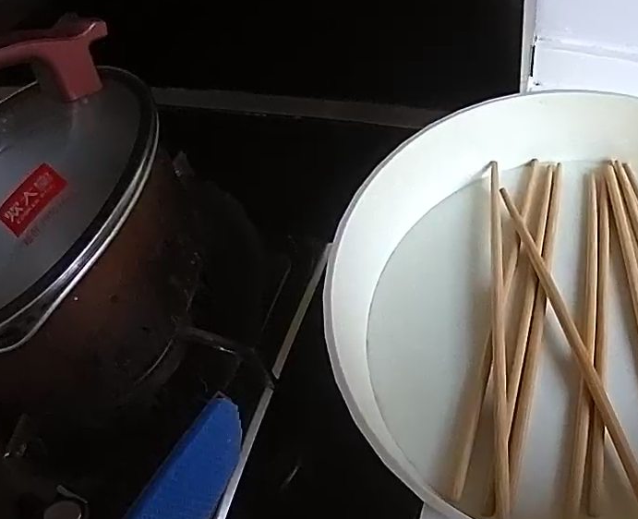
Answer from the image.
> I'd like to know how much farther the stove seen at (302, 453) is than the point at (54, 42) from where the camera is. In mm, please.
My estimate is 60 mm.
> Between the point at (476, 192) and the point at (405, 86), which is further from where the shot was taken?
The more distant is the point at (405, 86).
> Distance from camera: which is greater, the point at (279, 392) or the point at (194, 68)?
The point at (194, 68) is the farther one.
> Which is farther out, the point at (440, 90) or the point at (488, 320)?
That's the point at (440, 90).
